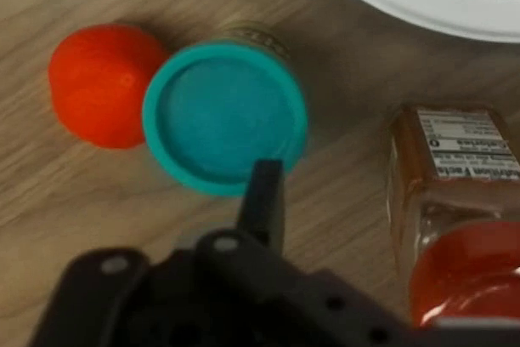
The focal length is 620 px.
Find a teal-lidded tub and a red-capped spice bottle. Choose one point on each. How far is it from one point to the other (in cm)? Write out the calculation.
Teal-lidded tub: pixel (226, 116), depth ≈ 19.4 cm
Red-capped spice bottle: pixel (468, 185), depth ≈ 17.7 cm
Gap across the image ≈ 7.4 cm
Depth gap = 19.4 − 17.7 = 1.7 cm
Total distance = √(gap across the image² + depth gap²) = √(7.4² + 1.7²) = 7.6 cm
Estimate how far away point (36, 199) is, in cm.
26.4
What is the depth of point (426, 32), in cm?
23.6
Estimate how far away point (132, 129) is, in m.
0.208
